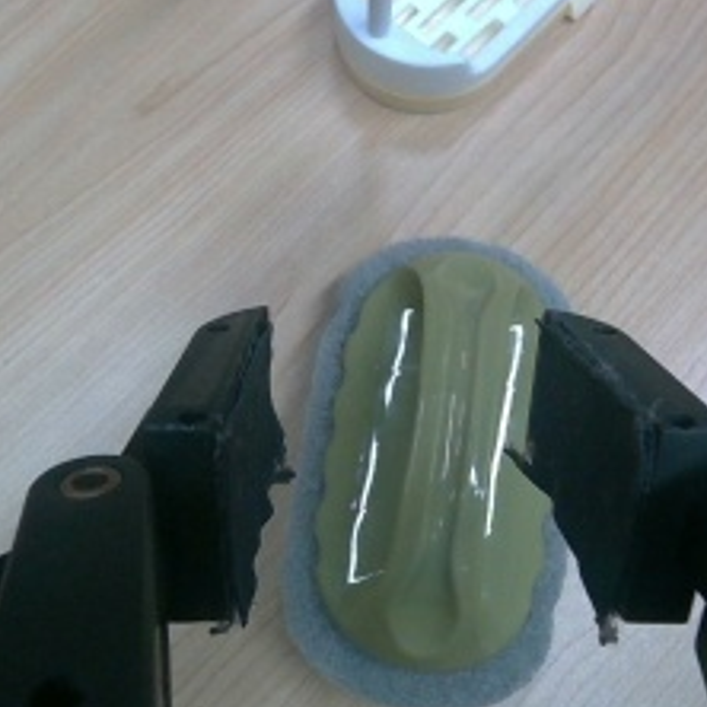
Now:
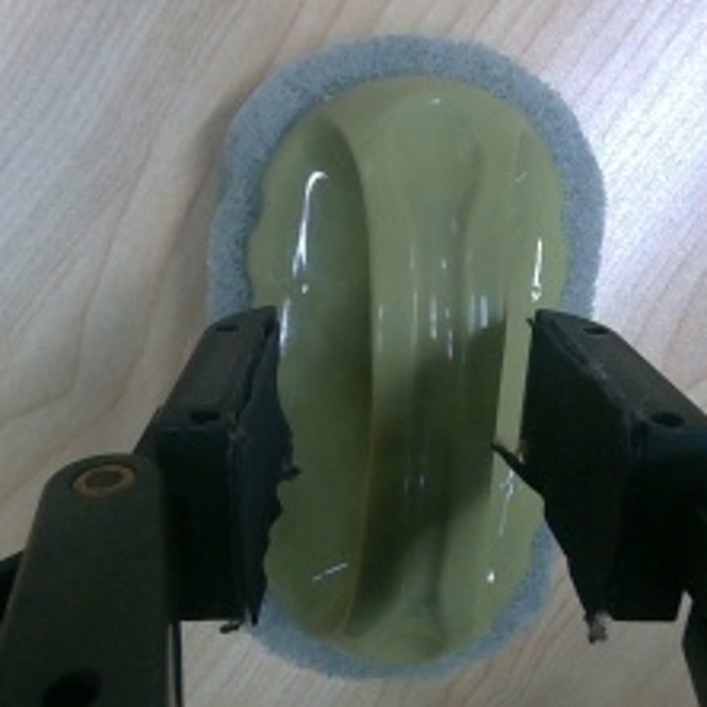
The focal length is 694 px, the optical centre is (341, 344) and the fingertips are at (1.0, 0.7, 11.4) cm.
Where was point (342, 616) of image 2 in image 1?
[372, 617]
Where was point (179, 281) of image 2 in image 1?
[293, 383]
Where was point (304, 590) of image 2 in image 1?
[339, 597]
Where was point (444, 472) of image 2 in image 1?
[456, 485]
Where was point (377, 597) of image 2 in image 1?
[397, 595]
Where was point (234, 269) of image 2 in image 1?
[334, 360]
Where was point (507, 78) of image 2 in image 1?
[519, 264]
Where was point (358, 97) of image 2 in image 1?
[427, 258]
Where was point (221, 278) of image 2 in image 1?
[325, 364]
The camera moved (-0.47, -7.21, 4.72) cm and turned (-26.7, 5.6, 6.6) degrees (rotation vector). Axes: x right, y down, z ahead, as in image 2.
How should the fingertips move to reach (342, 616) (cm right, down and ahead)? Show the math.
Same point in image 1: (372, 617)
Lens distortion: small
Without the rotation = (372, 617) rotated by (26.7, -5.6, -6.6) degrees = (314, 280)
Disparity in y = 280 - 616 = -336 px
Pixels from centre = 280 - 344 = -64 px
Depth = (focal length * move down - pixels from centre * move ahead) / disparity = (694 * (-7.21) - (-64) * 4.72) / (-336) = (-5003.74 - (-302.08)) / (-336) = -4701.66 / (-336) = 14.0 cm
Right of the camera = (x - centre x) * depth / focal length = (342 - 341) * 14.0 / 694 = 0.0 cm
Down from the camera = (y - centre y) * depth / focal length = (616 - 344) * 14.0 / 694 = 5.5 cm
From the fingertips = (right, down, depth) - fingertips = (0.0, 5.5, 14.0) - (1.0, 0.7, 11.4) = (-1.0, 4.8, 2.6) cm
Between the fingers? no
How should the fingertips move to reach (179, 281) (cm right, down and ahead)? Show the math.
Same point in image 1: (293, 383)
Lens distortion: small
Without the rotation = (293, 383) rotated by (26.7, -5.6, -6.6) degrees = (201, 52)
Disparity in y = 52 - 281 = -229 px
Pixels from centre = 52 - 344 = -292 px
Depth = (focal length * move down - pixels from centre * move ahead) / disparity = (694 * (-7.21) - (-292) * 4.72) / (-229) = (-5003.74 - (-1378.24)) / (-229) = -3625.5 / (-229) = 15.8 cm
Right of the camera = (x - centre x) * depth / focal length = (179 - 341) * 15.8 / 694 = -3.7 cm
Down from the camera = (y - centre y) * depth / focal length = (281 - 344) * 15.8 / 694 = -1.4 cm
From the fingertips = (right, down, depth) - fingertips = (-3.7, -1.4, 15.8) - (1.0, 0.7, 11.4) = (-4.7, -2.1, 4.4) cm
Between the fingers? no
